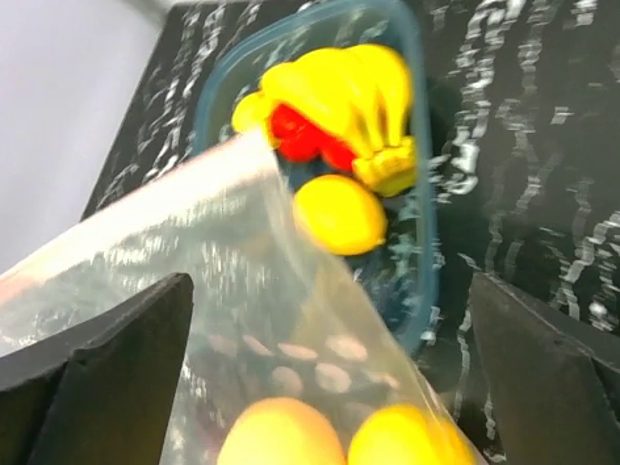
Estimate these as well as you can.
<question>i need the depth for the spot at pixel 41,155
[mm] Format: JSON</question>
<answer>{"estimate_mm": 727}</answer>
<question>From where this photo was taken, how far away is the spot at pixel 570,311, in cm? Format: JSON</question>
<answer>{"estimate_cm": 37.2}</answer>
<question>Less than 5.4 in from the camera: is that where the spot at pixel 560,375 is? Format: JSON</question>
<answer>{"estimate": true}</answer>
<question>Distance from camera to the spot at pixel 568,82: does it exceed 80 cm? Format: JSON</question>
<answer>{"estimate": false}</answer>
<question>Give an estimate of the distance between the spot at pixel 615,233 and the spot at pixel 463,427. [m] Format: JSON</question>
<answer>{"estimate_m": 0.187}</answer>
